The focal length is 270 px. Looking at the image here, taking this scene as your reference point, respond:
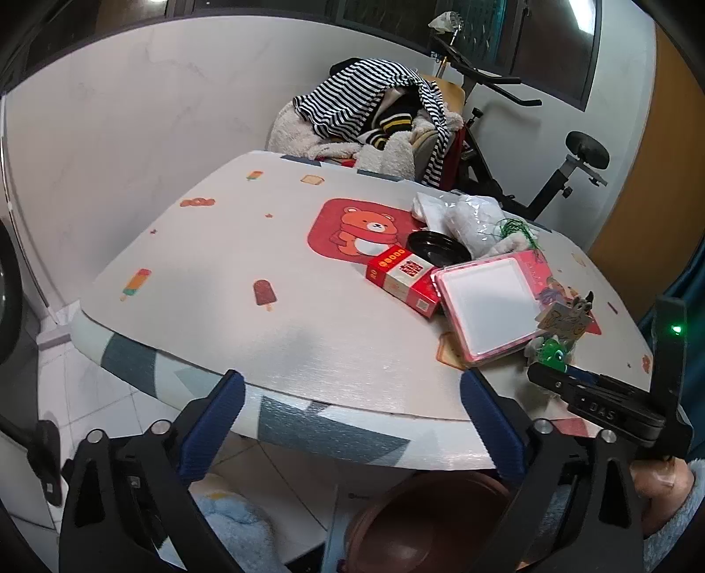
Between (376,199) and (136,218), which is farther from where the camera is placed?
(136,218)

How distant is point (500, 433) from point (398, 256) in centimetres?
24.8

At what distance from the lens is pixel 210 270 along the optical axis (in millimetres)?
277

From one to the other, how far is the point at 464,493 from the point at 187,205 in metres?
0.64

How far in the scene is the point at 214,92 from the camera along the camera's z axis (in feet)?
2.21

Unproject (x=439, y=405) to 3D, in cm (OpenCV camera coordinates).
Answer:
(7.5, 9.4, 20.7)

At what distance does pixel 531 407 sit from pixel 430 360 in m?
0.12

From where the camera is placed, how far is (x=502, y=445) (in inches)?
2.80

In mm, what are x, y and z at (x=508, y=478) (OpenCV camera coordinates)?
(51, 60, 62)

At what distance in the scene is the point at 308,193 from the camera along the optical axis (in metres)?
0.45

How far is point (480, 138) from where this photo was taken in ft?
3.85

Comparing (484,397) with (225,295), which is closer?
(484,397)

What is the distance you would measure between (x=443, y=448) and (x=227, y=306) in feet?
0.77

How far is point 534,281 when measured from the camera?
0.26 metres

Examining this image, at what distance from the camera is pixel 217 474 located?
48.7 cm

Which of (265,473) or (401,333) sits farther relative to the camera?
(265,473)

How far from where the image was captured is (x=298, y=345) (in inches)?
9.08
